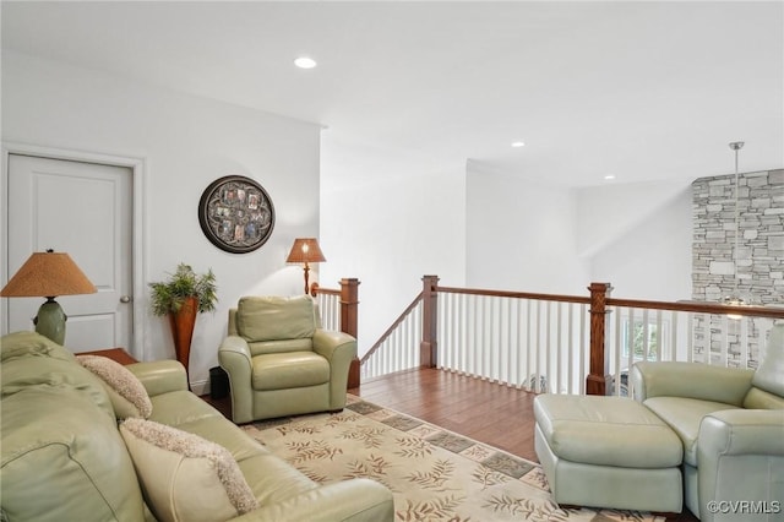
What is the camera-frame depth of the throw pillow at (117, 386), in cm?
187.5
